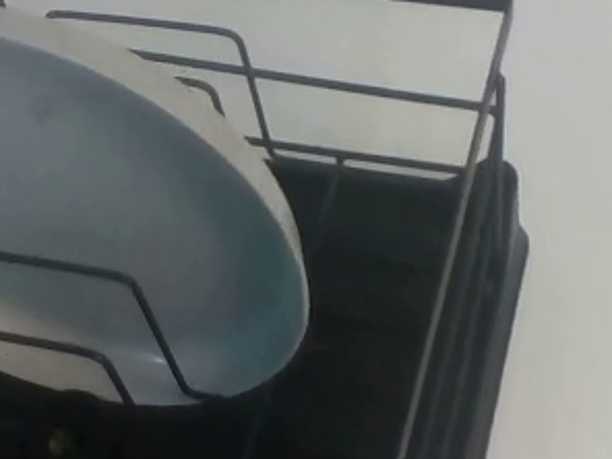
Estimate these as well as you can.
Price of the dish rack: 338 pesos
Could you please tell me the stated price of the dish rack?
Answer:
The stated price of the dish rack is 338 pesos.
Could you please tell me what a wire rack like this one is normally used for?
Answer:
Holding washed dishes while they dry.
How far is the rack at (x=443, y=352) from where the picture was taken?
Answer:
~44.3 centimeters
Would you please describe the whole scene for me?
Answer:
A dark wire rack with a black base stands against a pale, plain background. A rounded dish with a bluish-grey face and a pale rim is propped up in the left part of the rack, held between the wires. The rest of the rack that can be seen looks empty.
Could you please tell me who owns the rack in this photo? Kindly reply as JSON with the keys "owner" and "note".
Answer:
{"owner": null, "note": "The photo doesn't show who owns the rack, so I can't tell."}
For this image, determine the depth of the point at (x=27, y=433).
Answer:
~47.2 centimeters
